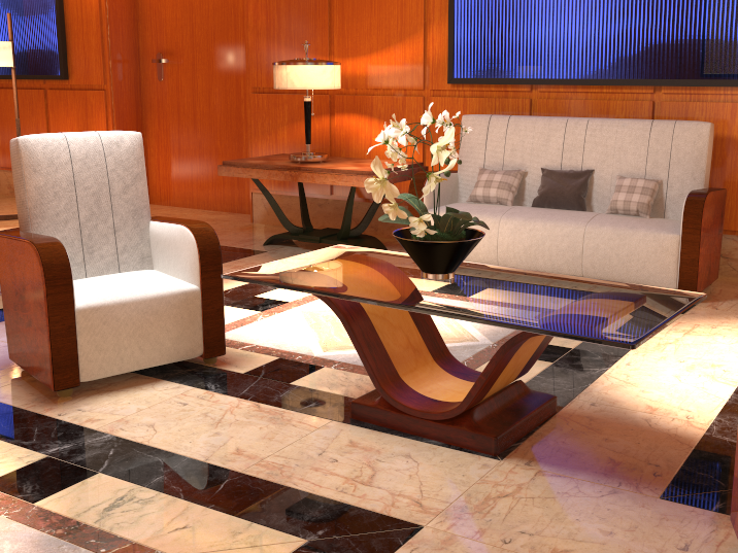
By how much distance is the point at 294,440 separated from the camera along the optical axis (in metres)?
3.10

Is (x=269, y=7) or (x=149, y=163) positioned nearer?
(x=269, y=7)

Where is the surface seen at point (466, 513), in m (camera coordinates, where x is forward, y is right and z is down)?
(2.58, 0.28, 0.67)

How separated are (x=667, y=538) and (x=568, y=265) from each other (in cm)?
288

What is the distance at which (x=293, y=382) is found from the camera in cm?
367

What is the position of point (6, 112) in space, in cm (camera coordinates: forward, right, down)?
(878, -346, -157)

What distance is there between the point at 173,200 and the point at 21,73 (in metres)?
1.87

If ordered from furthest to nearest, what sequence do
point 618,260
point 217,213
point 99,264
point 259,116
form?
point 217,213 → point 259,116 → point 618,260 → point 99,264

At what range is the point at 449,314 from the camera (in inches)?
110

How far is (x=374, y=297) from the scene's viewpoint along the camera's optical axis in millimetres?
3017

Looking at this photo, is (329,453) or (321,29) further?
(321,29)

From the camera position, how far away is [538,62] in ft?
19.0

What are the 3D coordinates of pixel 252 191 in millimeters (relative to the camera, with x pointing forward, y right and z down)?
(7357, -940, -689)

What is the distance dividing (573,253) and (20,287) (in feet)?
9.74

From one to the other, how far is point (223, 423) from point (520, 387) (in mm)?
1069

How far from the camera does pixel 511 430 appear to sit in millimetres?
3030

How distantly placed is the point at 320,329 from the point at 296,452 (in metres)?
1.45

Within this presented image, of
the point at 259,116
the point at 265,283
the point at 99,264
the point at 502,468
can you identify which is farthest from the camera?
the point at 259,116

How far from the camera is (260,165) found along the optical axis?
6.15 m

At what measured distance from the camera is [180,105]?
26.5 feet

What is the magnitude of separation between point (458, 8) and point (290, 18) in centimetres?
144

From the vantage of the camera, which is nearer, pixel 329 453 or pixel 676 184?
pixel 329 453

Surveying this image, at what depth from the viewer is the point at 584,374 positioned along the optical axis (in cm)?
374
